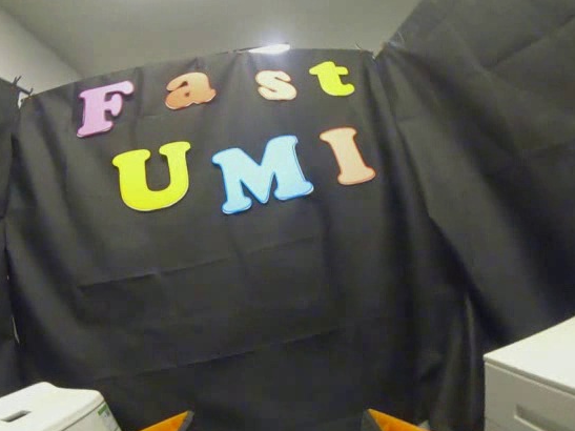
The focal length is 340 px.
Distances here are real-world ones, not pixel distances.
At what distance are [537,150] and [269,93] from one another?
1.091 meters

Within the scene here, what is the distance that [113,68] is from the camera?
2.920m

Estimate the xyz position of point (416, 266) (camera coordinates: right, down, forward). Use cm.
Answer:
(46.0, 19.5, 115.0)

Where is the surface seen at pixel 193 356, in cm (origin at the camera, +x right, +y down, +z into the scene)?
(-30.0, 50.1, 97.0)

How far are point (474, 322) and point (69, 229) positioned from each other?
1.445 m

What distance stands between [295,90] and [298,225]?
74.0 cm

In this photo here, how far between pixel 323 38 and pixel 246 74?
1834 millimetres

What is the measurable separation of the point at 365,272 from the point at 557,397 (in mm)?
927

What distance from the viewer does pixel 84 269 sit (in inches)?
40.34

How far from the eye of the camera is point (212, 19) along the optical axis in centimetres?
253.5

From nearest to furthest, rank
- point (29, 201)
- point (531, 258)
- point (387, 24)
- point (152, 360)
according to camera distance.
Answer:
1. point (531, 258)
2. point (152, 360)
3. point (29, 201)
4. point (387, 24)

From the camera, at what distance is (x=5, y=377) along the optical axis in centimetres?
69.1

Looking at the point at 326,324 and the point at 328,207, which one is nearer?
the point at 326,324

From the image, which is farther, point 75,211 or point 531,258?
point 75,211

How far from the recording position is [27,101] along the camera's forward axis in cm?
126.9

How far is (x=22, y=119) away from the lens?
1.211 m

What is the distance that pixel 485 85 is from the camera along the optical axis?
962 millimetres

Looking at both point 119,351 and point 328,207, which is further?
point 328,207

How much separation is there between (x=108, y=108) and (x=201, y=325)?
115.1cm

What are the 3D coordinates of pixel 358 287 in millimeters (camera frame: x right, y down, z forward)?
(245, 277, 1132)

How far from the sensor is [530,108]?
0.803 meters

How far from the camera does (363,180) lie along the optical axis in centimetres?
129.3

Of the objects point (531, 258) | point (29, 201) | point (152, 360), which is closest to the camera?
point (531, 258)
